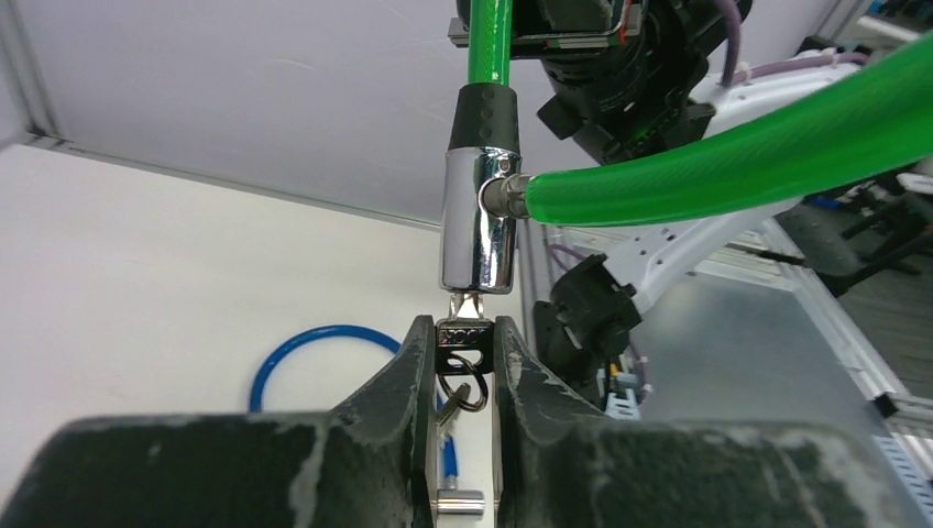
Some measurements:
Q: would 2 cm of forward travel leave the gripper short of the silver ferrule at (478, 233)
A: no
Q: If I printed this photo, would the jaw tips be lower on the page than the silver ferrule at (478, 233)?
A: yes
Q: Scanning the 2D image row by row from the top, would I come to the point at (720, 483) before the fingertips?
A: no
